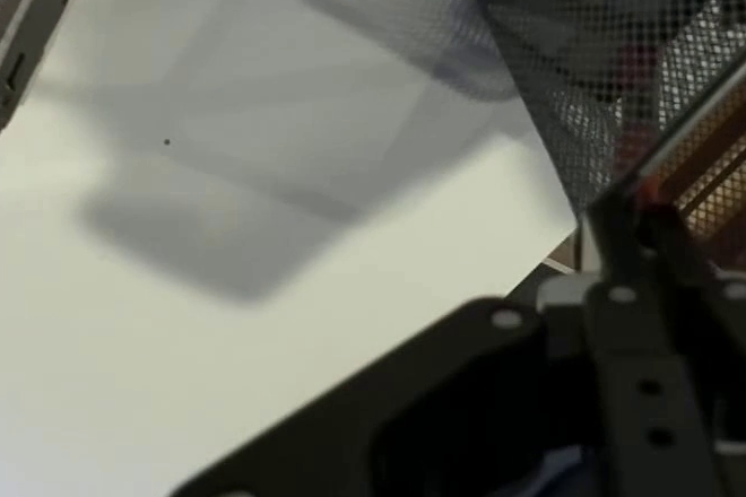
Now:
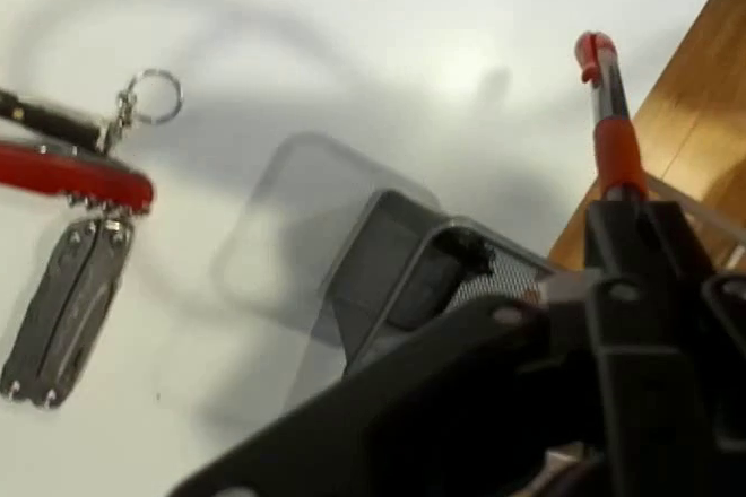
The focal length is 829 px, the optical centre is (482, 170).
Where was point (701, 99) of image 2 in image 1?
out of view
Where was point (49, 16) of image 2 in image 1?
out of view
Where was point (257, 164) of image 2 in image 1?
out of view
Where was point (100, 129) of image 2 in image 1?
out of view
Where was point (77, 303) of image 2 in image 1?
out of view
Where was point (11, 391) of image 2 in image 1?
out of view
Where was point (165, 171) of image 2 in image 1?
out of view
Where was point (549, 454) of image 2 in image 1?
on the gripper
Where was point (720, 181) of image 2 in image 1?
out of view
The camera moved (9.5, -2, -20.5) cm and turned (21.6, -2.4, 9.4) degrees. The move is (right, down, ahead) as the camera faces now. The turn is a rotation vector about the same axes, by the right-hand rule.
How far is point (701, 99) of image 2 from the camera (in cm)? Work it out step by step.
Same point in image 1: out of view, so can't triangulate
Depth ≈ 144.2 cm
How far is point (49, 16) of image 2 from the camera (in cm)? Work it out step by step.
Same point in image 1: out of view, so can't triangulate
Depth ≈ 38.4 cm
